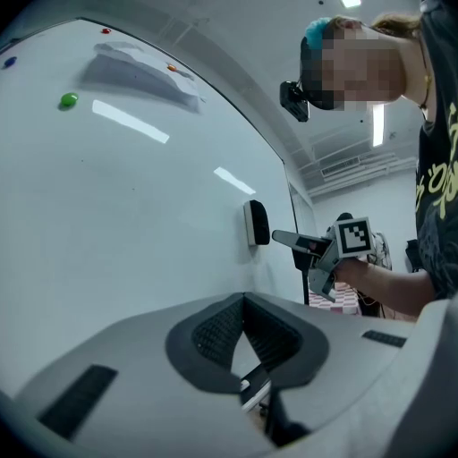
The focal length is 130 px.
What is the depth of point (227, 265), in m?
0.244
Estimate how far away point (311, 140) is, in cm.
285.4
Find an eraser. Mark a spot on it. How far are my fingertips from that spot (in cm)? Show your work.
Where the fingertips would meet: at (251, 289), depth ≈ 11.0 cm
Eraser: at (258, 223), depth ≈ 30.2 cm
Forward = object depth - fingertip depth = 30.2 - 11.0 = 19.2 cm
Right of the fingertips ≈ 3.0 cm
Down from the fingertips ≈ -6.4 cm
Distance = √(forward² + right² + down²) = √(19.2² + 3.0² + (-6.4)²) = 20.5 cm
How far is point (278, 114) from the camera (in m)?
2.338
